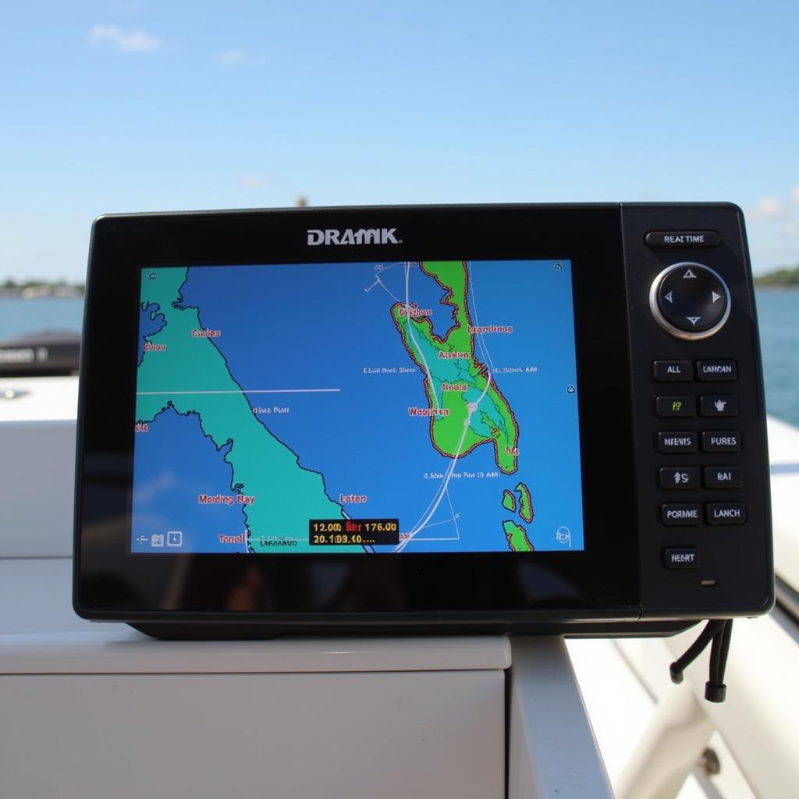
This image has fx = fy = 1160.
Please, the length of the marine gps chartplotter?
a: 11.3 inches
b: 3.1 inches
c: 5.9 inches
d: 1.6 inches
a
How long is it, the button panel seen at (697, 452)?
a: 3.3 inches
b: 6.9 inches
c: 14.4 inches
a
How long is the nautical chart display, measured along its longest visible side?
a: 7.2 inches
b: 23.5 inches
c: 13.0 inches
d: 4.0 inches
a
Please work out how wide the button panel seen at (697, 452) is.
a: 0.5 inches
b: 1.3 inches
c: 0.9 inches
b
Would the black device bezel go between two walls 7 inches apart?
a: Yes
b: No
b
How far away does the marine gps chartplotter sit from the point where this was shot?
a: 13.2 inches
b: 19.1 inches
b
